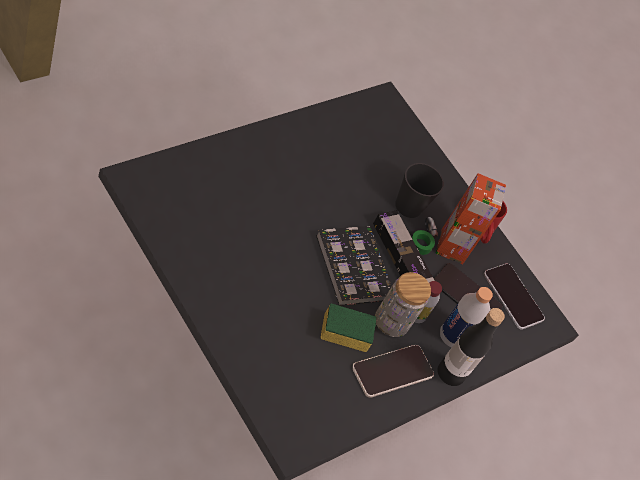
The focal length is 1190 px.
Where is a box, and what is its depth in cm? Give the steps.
Position in the image: (471, 218)
Endpoints: (455, 209), (486, 229)
Span in pixels = √((486 − 455)² + (229 − 209)²) = 37 px
Physical span ≈ 8.0 cm
Distance = focal length × physical span / span in pixels = 1190 × 8.0 / 37 = 257.3 cm
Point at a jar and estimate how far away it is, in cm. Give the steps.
Position in the image: (403, 304)
Endpoints: (387, 294), (418, 315)
Span in pixels = √((418 − 387)² + (315 − 294)²) = 37 px
Physical span ≈ 7.2 cm
Distance = focal length × physical span / span in pixels = 1190 × 7.2 / 37 = 231.6 cm
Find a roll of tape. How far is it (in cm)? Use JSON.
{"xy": [426, 238], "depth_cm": 256.4}
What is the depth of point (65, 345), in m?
2.920
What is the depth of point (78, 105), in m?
3.353
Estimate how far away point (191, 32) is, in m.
3.638
